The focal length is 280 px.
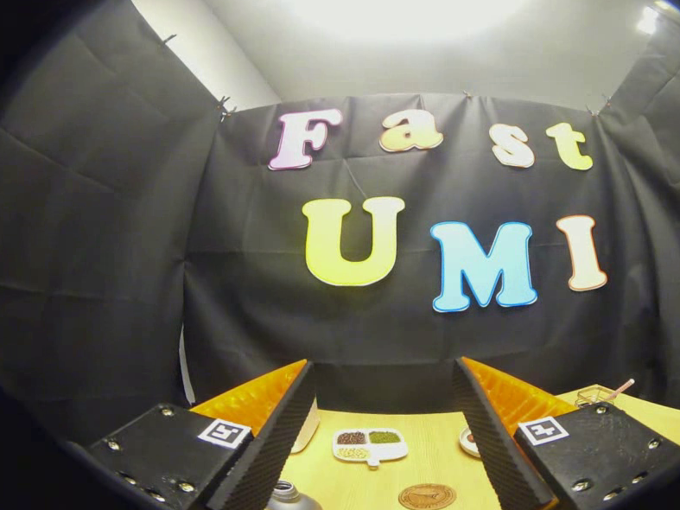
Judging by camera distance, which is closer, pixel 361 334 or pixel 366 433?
pixel 366 433

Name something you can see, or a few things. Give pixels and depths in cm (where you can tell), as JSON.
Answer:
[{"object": "round brown coaster", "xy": [427, 498]}, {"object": "small white divided dish", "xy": [370, 445], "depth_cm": 46.7}, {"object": "wooden tabletop", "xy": [377, 496]}, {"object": "clear glassy container", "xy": [596, 397]}]

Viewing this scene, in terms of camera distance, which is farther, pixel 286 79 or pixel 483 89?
pixel 286 79

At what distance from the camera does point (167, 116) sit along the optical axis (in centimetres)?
80.7

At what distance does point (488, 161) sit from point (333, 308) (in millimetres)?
790

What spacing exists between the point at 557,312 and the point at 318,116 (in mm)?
1231

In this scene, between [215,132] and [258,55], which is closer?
[215,132]

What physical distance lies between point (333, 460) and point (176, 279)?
79.4cm

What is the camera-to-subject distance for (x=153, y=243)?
0.793 metres

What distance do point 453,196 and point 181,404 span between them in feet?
4.101

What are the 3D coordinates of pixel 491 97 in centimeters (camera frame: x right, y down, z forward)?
(67.3, -86.2, 99.2)

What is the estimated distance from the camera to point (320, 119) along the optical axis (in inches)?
41.28

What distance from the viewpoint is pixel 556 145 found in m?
0.854

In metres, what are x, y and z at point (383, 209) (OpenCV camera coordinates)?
(0.132, -0.162, 0.864)

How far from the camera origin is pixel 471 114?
956 millimetres

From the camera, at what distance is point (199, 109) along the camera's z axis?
0.977m

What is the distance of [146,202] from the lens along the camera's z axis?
76.8 cm

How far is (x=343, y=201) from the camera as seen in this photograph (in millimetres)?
890
